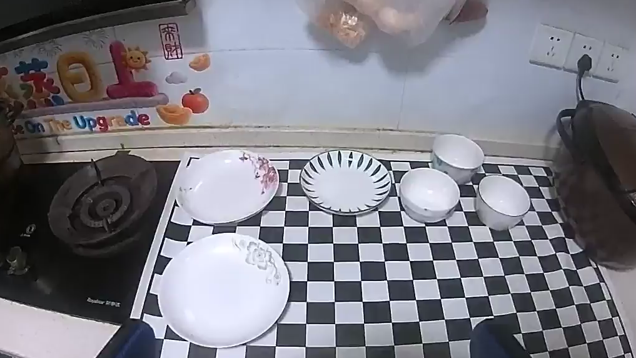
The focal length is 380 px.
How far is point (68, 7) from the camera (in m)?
0.456
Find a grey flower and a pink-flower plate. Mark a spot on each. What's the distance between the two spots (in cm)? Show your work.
Grey flower: at (259, 257), depth: about 57.0 cm
Pink-flower plate: at (228, 184), depth: about 69.1 cm
Gap in the image plane: about 13.7 cm
Depth gap = 69.1 - 57.0 = 12.1 cm
Distance = sqrt(gap in the image plane^2 + depth gap^2) = sqrt(13.7^2 + 12.1^2) = 18.3 cm
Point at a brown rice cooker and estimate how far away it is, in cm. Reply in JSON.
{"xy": [622, 191], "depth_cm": 42.6}
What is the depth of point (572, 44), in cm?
54.0
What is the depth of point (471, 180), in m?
0.696
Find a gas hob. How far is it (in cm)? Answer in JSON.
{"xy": [97, 203], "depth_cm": 62.8}
